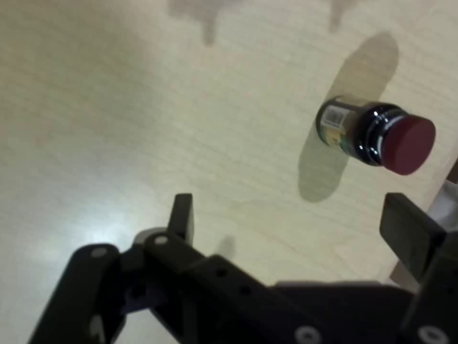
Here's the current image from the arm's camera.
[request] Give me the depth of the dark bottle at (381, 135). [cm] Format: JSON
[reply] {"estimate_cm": 23.5}
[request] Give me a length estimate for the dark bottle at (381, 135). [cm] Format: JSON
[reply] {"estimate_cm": 9.6}
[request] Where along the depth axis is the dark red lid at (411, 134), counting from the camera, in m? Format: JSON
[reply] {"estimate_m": 0.227}
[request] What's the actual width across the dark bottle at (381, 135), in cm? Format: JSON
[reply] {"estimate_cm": 4.4}
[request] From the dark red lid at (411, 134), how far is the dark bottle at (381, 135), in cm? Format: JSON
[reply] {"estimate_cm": 1.8}
